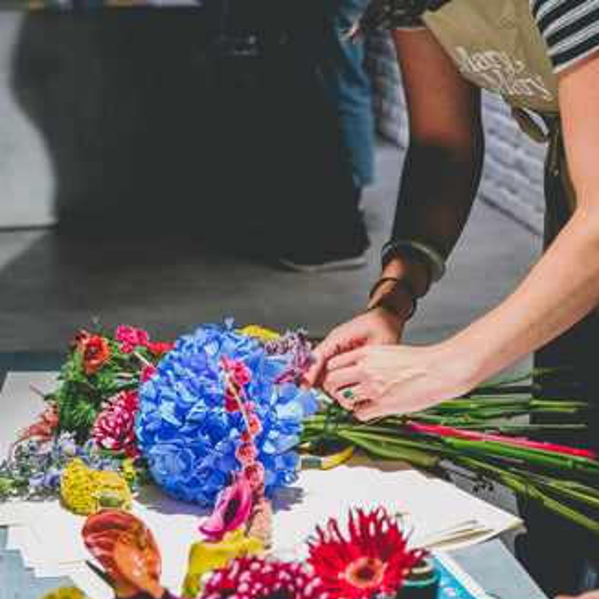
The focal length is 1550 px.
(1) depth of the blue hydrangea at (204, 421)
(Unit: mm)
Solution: I'd estimate 1664 millimetres.
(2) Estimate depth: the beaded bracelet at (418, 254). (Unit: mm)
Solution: Approximately 1929 millimetres.
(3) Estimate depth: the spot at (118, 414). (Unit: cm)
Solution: About 177.4 centimetres from the camera.
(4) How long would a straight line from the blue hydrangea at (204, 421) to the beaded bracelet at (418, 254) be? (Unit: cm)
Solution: About 41.6 centimetres.
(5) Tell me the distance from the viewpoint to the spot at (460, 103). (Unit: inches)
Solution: 76.3 inches, roughly.
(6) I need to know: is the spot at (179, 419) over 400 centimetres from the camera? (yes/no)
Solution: no
